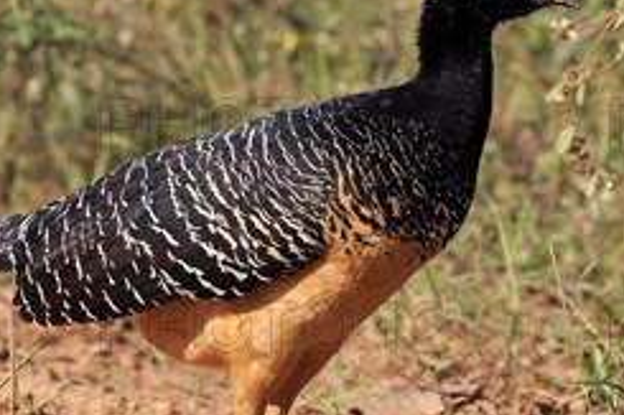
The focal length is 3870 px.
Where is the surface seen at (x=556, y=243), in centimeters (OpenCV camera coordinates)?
(101, 15, 1605)

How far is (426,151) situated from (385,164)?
0.17 metres

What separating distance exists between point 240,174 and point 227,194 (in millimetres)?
138

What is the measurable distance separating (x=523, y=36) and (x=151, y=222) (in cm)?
717

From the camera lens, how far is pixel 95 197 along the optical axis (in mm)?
12609

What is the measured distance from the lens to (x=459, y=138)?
38.6 feet

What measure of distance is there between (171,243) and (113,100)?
6.16 meters

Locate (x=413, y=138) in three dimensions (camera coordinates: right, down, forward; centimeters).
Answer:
(31, -21, 1174)

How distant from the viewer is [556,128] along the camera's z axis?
58.9 ft

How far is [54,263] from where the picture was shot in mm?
12314

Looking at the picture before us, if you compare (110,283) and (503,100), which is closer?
(110,283)

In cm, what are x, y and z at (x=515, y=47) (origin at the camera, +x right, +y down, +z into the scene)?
(99, -78, 1889)

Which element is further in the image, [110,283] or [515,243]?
[515,243]

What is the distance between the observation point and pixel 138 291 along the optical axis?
11.9m

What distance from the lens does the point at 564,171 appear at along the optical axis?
688 inches

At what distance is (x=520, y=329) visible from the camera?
50.0 feet

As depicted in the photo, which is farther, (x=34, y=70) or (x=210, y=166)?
(x=34, y=70)

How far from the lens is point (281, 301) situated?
38.1 feet

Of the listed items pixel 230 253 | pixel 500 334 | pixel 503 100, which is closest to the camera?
pixel 230 253

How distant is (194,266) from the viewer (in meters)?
11.7

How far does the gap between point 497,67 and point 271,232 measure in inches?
295

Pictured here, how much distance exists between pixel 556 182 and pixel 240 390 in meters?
5.63

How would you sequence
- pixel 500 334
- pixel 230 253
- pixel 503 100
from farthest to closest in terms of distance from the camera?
1. pixel 503 100
2. pixel 500 334
3. pixel 230 253
